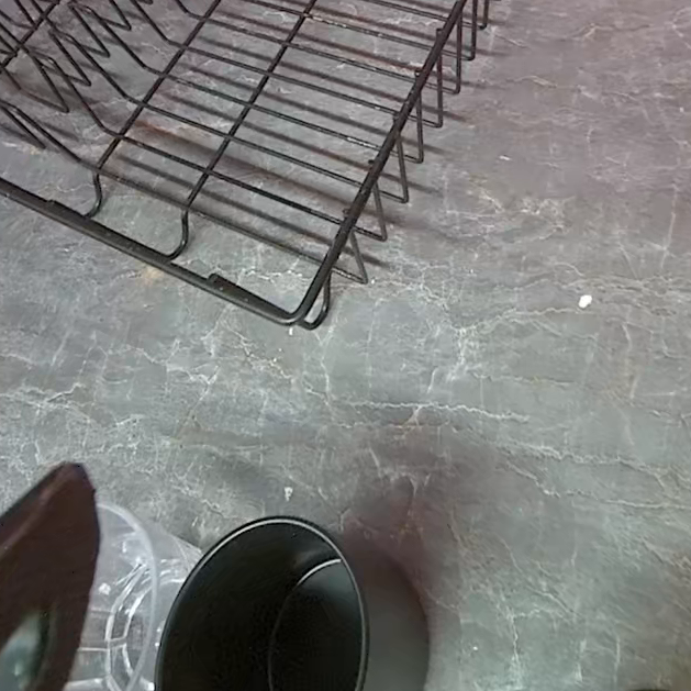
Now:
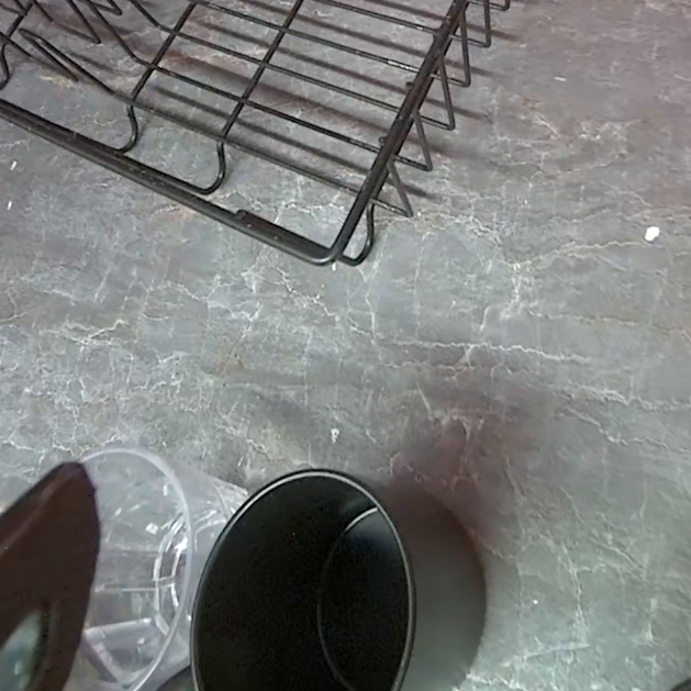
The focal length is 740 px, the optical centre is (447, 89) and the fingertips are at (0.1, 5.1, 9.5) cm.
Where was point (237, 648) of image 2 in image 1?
out of view
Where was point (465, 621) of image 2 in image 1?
[410, 668]
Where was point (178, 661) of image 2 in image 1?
out of view
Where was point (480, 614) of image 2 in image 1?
[424, 662]
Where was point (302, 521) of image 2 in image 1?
[257, 576]
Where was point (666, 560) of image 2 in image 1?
[594, 604]
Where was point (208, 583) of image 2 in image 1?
[169, 633]
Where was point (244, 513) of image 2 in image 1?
[205, 564]
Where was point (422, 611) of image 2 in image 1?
[373, 654]
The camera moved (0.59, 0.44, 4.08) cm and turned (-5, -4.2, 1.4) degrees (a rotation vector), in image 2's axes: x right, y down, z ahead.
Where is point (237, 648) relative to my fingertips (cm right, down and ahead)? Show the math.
In image 1: out of view, so can't triangulate
Depth ≈ 26.7 cm
Right of the camera ≈ -7.6 cm
Down from the camera ≈ 18.9 cm
From the fingertips = (right, down, depth) - fingertips = (-7.6, 18.9, 26.7) - (0.1, 5.1, 9.5) = (-7.7, 13.8, 17.2) cm
If I closed now, would that point be between the fingertips? no
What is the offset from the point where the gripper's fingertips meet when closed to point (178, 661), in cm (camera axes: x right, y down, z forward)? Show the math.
In image 1: out of view, so can't triangulate
Depth ≈ 28.4 cm
Right of the camera ≈ -10.3 cm
Down from the camera ≈ 20.6 cm
From the fingertips = (right, down, depth) - fingertips = (-10.3, 20.6, 28.4) - (0.1, 5.1, 9.5) = (-10.4, 15.5, 18.9) cm
If I closed now, would that point be between the fingertips? no
